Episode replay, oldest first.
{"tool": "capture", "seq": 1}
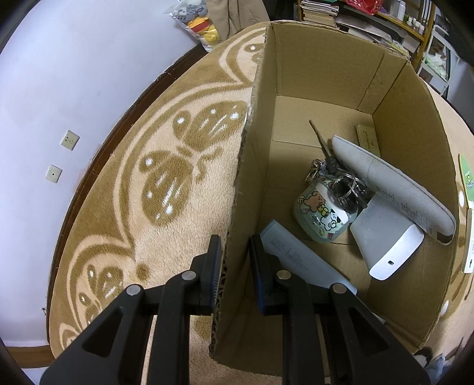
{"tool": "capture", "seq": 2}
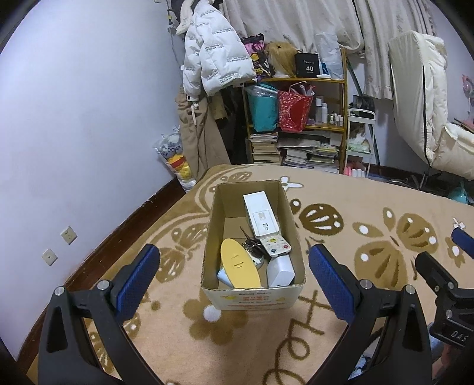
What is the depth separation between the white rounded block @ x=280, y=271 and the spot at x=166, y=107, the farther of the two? 996 mm
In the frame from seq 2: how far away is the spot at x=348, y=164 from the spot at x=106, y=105 1727 mm
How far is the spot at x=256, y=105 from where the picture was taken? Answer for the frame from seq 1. 88 mm
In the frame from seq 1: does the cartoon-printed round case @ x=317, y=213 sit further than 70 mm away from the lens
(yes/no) yes
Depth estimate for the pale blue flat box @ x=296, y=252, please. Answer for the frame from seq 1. 141 mm
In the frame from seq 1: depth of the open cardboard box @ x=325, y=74 149 mm
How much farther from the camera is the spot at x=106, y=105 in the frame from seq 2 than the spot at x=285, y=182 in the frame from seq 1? 656 mm
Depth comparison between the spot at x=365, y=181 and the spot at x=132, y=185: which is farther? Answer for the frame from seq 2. the spot at x=132, y=185
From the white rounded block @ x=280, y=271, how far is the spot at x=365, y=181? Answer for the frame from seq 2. 499 mm
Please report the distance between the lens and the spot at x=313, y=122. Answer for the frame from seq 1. 189 mm
